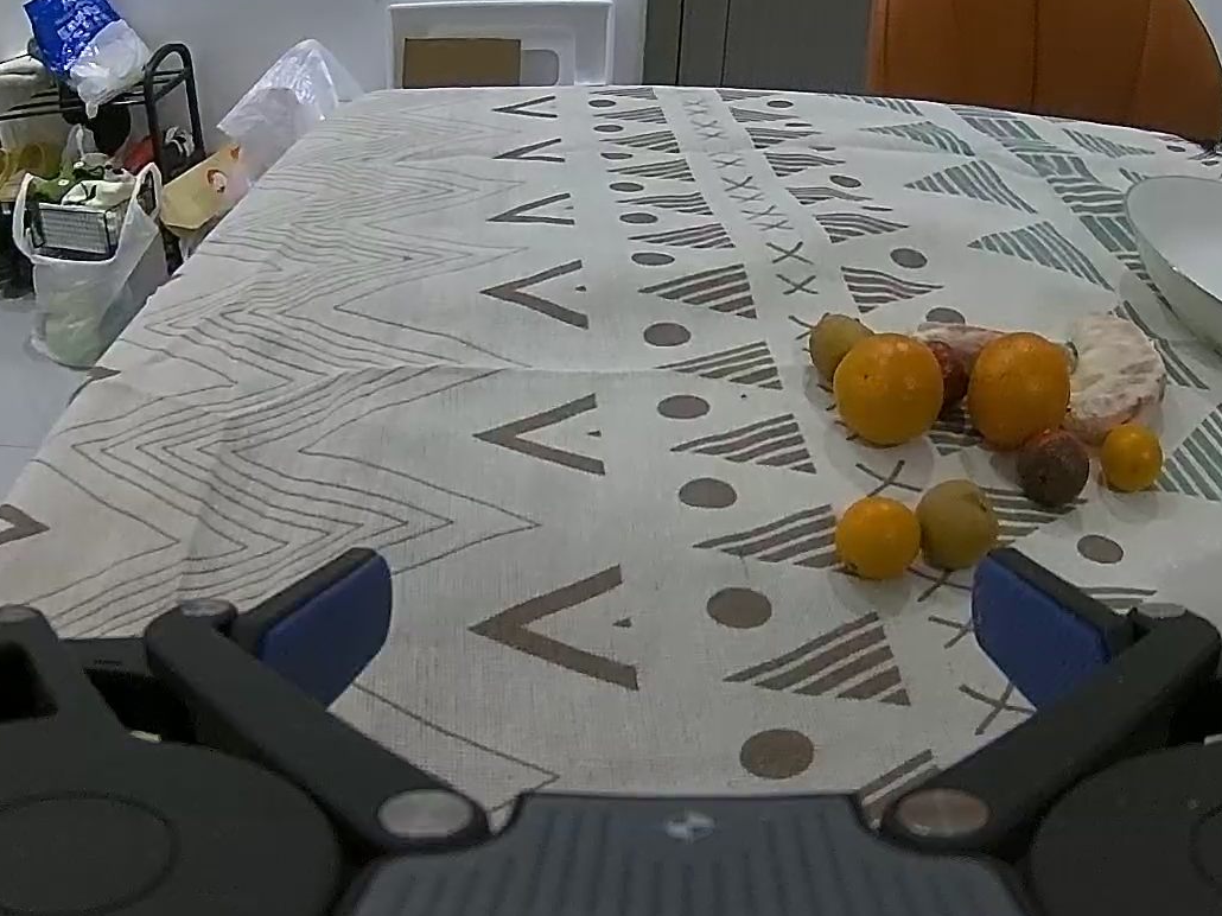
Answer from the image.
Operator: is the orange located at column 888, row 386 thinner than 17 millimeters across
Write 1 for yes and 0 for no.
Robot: 0
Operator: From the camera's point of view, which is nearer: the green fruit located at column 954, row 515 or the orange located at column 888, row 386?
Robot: The nearer one is the green fruit.
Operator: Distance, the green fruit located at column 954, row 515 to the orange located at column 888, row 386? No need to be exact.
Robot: Close to 0.06 meters.
